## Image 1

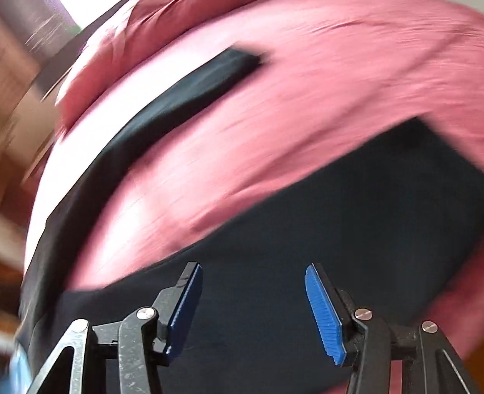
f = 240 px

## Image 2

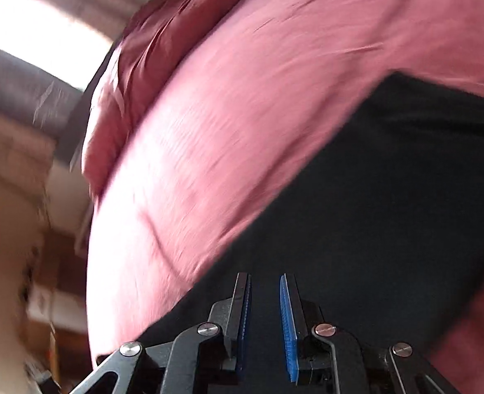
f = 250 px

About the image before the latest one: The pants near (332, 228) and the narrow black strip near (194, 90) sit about 346 millimeters from each other.
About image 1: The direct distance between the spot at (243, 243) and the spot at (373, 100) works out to 244 millimeters.
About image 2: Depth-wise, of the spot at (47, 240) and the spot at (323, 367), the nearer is the spot at (323, 367).
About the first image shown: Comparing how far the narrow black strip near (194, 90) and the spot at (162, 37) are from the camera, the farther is the spot at (162, 37).
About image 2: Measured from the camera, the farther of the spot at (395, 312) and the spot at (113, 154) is the spot at (113, 154).
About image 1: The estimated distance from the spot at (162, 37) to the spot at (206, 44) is 371 millimeters.
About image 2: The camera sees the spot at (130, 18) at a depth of 1343 millimeters.
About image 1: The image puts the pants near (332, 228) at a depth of 200 millimeters.
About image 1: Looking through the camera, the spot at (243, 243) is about 226 millimeters away.
